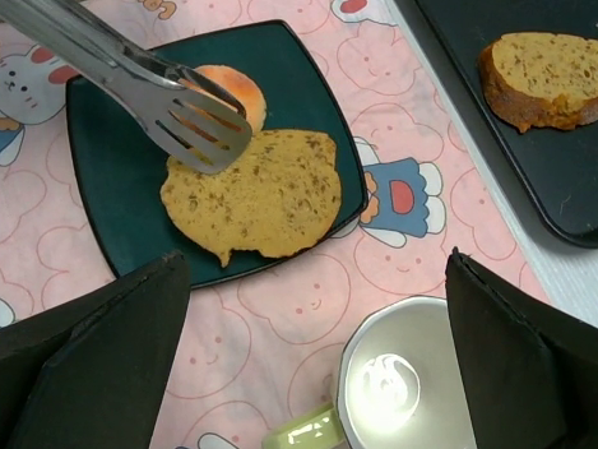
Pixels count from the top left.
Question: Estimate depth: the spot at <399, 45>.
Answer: 40.1 cm.

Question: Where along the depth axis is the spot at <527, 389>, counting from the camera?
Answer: 8.8 cm.

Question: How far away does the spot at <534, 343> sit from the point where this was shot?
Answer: 8.4 cm.

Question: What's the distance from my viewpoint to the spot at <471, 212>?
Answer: 35.9 cm.

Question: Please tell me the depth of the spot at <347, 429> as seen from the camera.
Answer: 21.4 cm.

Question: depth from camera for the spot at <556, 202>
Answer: 36.1 cm.

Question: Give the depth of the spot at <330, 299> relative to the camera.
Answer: 34.1 cm.

